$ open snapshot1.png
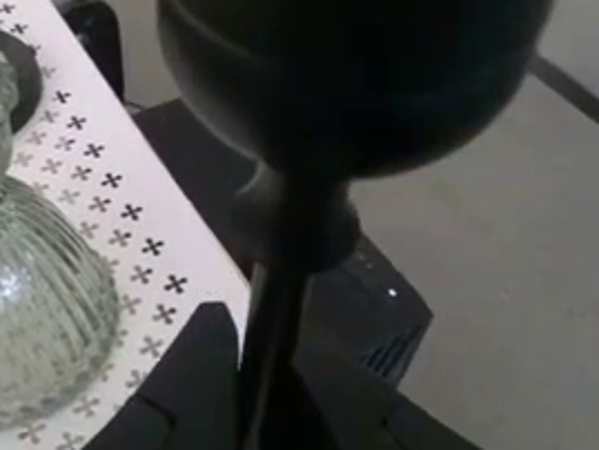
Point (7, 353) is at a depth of 16.9 cm.
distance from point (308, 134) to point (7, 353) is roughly 12.9 cm
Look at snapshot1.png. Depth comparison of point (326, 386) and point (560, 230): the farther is point (560, 230).
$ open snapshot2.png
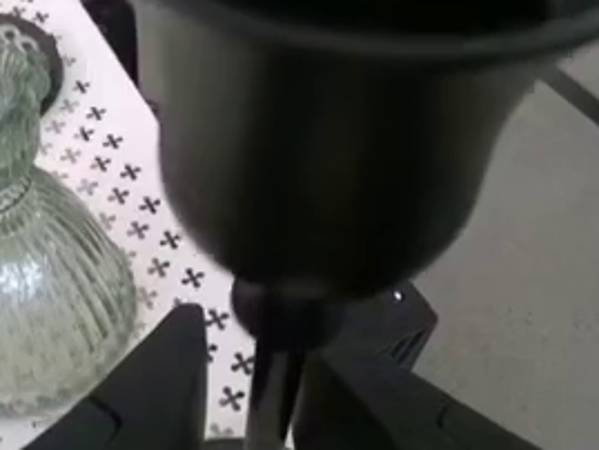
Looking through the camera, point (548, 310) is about 133.4 cm away.
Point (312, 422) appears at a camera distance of 9.2 cm.
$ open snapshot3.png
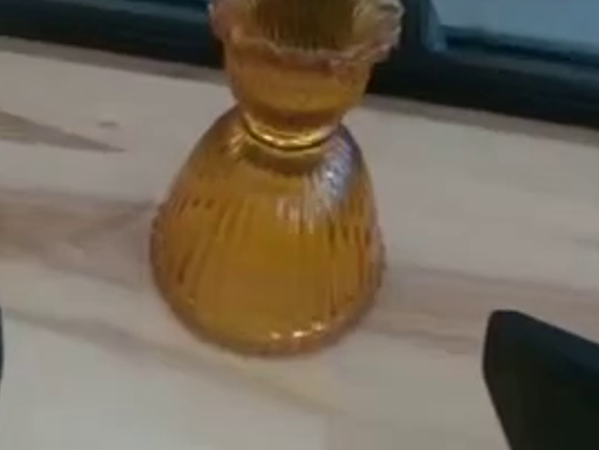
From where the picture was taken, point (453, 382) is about 20.1 cm away.
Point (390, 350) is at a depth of 20.4 cm.
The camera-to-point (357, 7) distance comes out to 14.8 cm.
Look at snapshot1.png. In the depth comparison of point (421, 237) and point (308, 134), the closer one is point (308, 134).
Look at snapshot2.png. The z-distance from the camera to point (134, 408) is 7.0 cm.
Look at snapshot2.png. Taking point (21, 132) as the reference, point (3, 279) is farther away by 2.7 cm.
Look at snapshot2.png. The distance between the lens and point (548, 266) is 139.6 cm.
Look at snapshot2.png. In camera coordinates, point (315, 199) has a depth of 6.1 cm.
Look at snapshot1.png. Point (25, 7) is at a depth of 28.5 cm.
